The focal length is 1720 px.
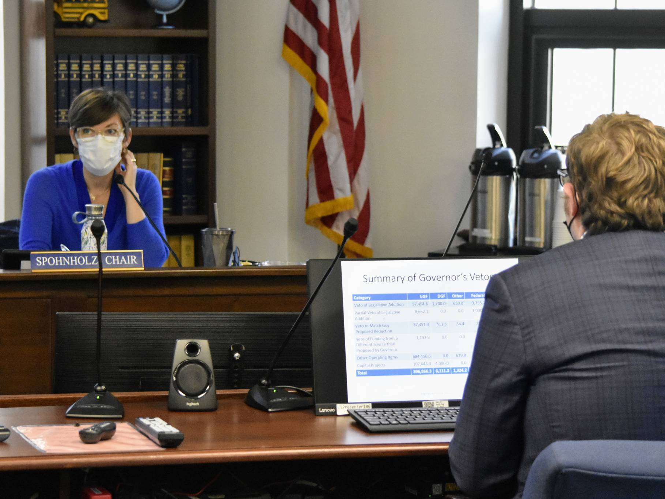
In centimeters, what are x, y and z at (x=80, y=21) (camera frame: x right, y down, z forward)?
(-106, -96, 718)

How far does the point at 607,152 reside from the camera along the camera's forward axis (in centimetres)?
248

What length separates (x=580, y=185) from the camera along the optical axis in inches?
100

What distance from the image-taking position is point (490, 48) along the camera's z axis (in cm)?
748

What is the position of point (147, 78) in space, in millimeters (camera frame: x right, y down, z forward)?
(-785, -728, 7291)

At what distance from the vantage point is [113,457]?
8.60ft

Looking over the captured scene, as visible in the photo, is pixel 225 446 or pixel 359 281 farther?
pixel 359 281

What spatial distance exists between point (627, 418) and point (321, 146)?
5.01 metres

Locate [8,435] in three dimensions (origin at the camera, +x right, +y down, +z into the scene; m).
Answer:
(-0.52, 0.30, 2.78)

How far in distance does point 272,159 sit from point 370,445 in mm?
4708

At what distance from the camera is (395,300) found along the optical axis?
3.39 m

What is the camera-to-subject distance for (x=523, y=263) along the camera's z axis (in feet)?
8.09

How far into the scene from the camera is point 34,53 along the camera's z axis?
729 centimetres

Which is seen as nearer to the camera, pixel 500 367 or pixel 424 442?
pixel 500 367

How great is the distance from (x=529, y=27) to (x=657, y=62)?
23.2 inches

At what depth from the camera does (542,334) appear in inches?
91.6

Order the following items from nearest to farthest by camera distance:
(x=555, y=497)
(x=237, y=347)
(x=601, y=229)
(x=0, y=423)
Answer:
(x=555, y=497), (x=601, y=229), (x=0, y=423), (x=237, y=347)

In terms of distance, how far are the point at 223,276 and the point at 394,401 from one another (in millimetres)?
1327

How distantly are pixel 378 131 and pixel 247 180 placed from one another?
24.1 inches

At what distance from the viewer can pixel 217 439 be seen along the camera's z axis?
112 inches

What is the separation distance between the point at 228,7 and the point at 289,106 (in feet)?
1.64

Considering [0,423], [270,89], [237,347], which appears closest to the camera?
[0,423]

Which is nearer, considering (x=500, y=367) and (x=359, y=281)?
(x=500, y=367)
